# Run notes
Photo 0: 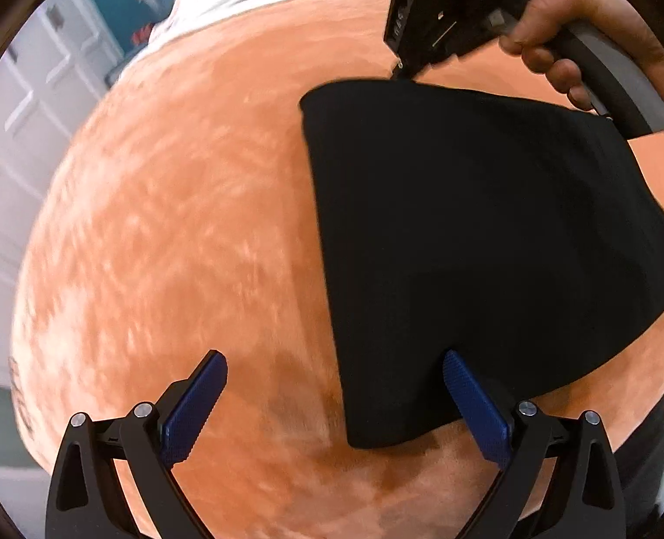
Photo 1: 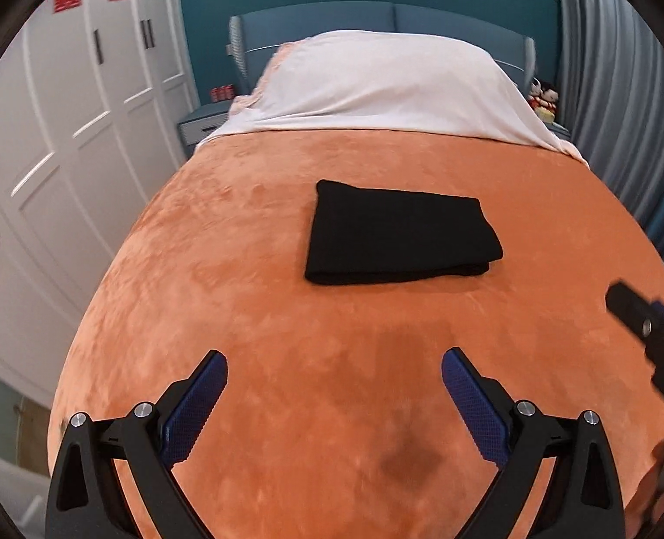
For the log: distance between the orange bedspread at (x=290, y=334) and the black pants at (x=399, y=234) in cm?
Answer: 23.0
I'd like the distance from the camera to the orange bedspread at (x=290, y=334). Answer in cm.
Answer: 35.3
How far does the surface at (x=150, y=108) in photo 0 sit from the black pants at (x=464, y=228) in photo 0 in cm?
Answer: 49.1
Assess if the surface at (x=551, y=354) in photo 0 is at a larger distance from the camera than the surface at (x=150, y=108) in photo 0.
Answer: No.
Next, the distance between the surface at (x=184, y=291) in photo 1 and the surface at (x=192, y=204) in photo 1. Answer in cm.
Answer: 28.1
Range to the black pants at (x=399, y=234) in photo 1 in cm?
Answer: 42.4
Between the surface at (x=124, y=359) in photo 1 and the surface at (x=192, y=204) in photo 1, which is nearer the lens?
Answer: surface at (x=124, y=359) in photo 1
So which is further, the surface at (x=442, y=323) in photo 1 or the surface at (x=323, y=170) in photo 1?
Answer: surface at (x=323, y=170) in photo 1
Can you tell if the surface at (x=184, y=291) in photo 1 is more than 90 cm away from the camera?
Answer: No.
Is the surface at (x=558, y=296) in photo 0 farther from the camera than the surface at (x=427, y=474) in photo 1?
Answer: No.
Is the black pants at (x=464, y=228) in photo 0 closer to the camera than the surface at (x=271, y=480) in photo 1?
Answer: Yes.
